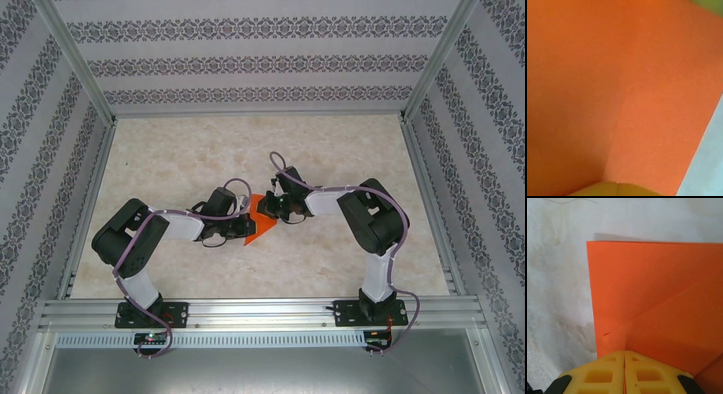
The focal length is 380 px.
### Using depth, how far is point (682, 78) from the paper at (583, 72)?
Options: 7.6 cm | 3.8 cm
3.8 cm

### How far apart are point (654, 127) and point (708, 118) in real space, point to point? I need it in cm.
2.7 cm

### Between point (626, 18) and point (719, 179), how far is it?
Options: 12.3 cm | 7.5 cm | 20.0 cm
7.5 cm

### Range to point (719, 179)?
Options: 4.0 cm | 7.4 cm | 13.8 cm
13.8 cm

